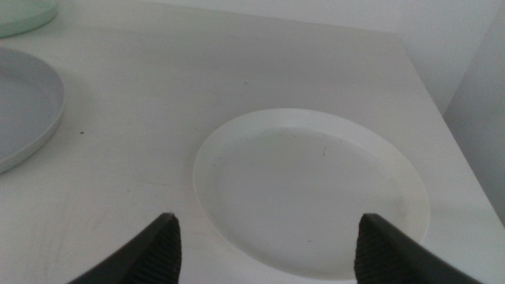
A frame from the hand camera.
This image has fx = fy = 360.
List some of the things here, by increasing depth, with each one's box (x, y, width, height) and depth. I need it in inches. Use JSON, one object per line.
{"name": "white oval plate", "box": [193, 109, 236, 171], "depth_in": 11.8}
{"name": "white oval plate", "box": [0, 47, 64, 126], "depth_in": 14.5}

